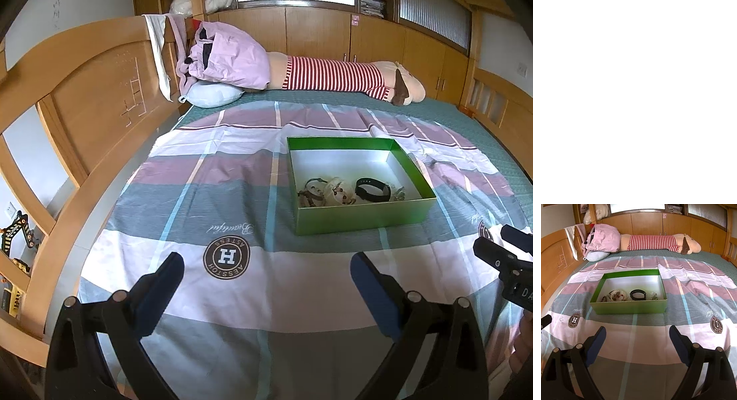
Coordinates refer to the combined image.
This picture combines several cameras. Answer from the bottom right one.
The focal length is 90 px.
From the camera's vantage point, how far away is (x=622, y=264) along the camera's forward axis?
25.07 inches

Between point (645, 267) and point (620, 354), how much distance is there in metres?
0.526

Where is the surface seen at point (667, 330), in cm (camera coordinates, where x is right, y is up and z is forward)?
(9.7, -9.5, 29.0)

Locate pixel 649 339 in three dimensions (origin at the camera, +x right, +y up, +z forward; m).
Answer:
(0.033, -0.118, 0.276)

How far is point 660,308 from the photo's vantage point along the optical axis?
1.044ft

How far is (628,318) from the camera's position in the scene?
336 millimetres

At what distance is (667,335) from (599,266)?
27.36 inches

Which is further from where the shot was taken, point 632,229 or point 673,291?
point 632,229

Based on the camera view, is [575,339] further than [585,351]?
Yes

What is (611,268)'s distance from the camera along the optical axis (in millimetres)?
625

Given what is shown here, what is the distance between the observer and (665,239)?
793 millimetres

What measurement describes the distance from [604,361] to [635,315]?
0.197 meters

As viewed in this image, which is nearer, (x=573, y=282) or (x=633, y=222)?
(x=573, y=282)

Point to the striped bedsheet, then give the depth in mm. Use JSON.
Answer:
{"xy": [692, 312], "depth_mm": 323}

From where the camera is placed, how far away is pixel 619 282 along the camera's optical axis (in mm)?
474

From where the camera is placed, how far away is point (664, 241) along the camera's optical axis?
79.7cm

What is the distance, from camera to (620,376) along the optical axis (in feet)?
0.654

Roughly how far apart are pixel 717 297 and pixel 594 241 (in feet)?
3.265
